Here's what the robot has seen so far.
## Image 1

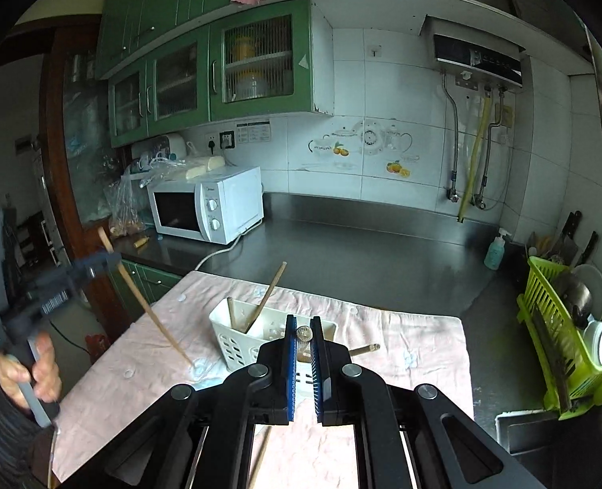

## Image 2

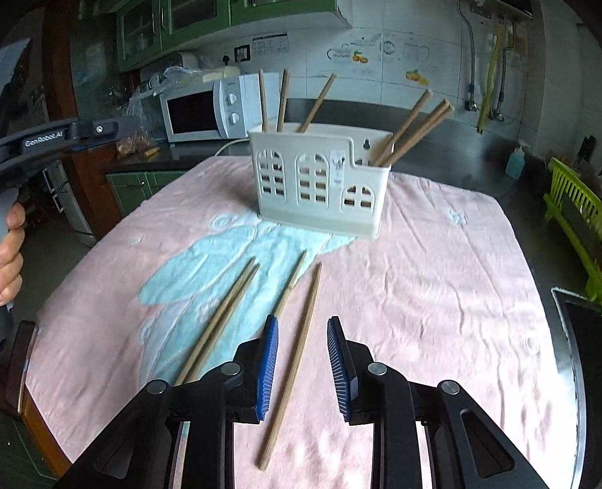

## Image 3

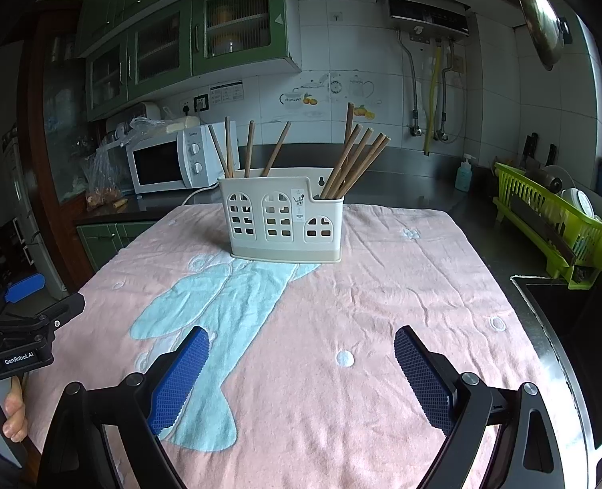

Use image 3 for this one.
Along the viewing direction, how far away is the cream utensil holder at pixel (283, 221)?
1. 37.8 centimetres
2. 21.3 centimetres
1
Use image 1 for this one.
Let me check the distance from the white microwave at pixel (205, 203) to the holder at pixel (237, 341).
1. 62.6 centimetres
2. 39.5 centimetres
1
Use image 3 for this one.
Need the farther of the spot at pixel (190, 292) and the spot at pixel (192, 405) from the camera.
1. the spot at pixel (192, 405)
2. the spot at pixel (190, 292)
2
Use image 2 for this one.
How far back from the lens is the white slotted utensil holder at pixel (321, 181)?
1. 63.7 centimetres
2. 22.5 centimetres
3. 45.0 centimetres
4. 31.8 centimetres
4
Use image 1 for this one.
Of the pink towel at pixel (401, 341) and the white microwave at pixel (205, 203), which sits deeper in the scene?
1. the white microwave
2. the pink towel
1
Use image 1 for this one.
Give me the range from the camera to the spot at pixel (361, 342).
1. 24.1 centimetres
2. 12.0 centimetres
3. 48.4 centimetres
3
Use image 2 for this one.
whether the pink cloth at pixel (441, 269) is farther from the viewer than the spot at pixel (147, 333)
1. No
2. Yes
2
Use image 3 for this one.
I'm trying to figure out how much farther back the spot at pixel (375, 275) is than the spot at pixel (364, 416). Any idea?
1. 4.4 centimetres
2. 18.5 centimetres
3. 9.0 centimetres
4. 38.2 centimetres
2
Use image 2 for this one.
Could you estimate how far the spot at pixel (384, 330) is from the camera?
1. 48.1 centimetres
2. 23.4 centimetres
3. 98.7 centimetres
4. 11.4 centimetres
2
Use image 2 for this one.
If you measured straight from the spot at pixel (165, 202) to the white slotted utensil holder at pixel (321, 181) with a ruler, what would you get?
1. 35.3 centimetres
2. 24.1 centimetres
1
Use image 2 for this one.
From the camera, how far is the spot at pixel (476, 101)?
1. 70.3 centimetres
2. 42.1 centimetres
1
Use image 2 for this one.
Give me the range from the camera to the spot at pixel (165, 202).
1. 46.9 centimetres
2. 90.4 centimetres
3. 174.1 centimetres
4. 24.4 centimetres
1
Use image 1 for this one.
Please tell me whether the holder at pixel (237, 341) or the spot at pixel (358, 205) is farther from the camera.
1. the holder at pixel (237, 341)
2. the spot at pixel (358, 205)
2
